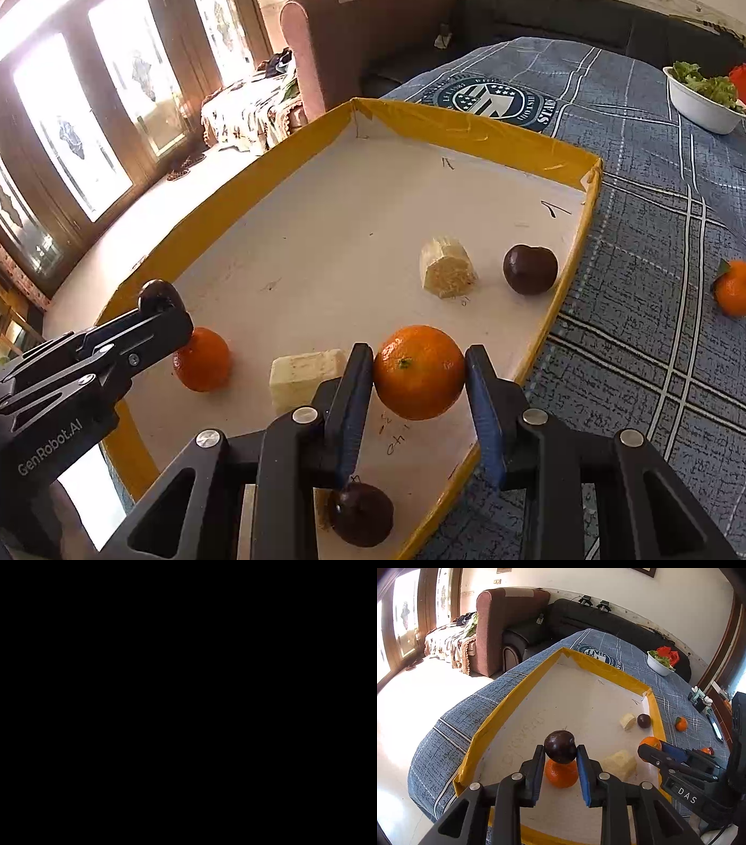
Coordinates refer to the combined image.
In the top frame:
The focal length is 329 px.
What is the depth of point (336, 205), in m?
0.238
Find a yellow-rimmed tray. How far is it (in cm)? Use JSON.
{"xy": [477, 129], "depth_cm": 23.8}
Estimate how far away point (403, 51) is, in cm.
126.9
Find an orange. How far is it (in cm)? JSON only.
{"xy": [419, 371], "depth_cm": 10.4}
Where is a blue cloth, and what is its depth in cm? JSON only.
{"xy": [688, 230], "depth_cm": 19.1}
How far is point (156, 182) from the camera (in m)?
2.159
